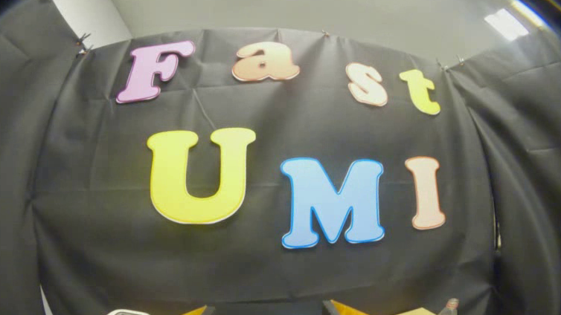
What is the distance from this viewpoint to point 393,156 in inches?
33.40

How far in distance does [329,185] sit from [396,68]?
2.582 feet

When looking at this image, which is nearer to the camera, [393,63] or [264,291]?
[264,291]

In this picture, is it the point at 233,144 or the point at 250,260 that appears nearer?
the point at 250,260

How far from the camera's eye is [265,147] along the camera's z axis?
2.589 feet

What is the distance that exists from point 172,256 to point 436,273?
40.02 inches

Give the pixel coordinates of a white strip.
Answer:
(91, 0)

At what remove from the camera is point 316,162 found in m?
0.787

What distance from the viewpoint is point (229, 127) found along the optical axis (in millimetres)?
793

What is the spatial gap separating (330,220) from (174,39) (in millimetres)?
1089

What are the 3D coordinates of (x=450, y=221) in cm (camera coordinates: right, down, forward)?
(73.4, 26.2, 79.2)

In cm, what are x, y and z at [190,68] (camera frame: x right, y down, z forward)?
(-34.7, -42.4, 85.4)

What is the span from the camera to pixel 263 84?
86.4cm

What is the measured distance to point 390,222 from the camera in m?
0.757

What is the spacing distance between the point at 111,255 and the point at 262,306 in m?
0.538

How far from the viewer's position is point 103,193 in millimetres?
632

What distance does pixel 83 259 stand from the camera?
555 millimetres
